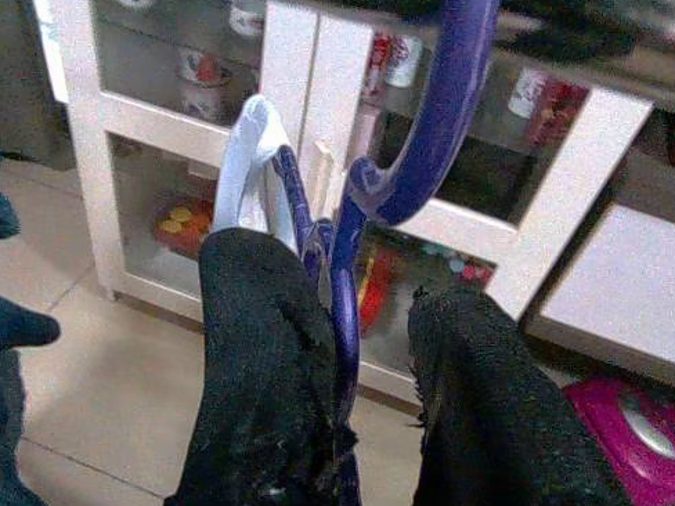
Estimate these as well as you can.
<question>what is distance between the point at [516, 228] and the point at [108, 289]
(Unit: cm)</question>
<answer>Best guess: 82 centimeters.</answer>
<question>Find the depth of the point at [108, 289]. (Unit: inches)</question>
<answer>About 45 inches.</answer>
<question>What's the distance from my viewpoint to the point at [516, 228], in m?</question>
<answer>Approximately 0.72 meters.</answer>
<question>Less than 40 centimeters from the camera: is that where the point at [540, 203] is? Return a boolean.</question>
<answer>false</answer>
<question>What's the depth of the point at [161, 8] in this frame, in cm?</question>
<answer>It's 77 centimeters away.</answer>
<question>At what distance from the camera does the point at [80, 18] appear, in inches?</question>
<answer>It's 29 inches away.</answer>
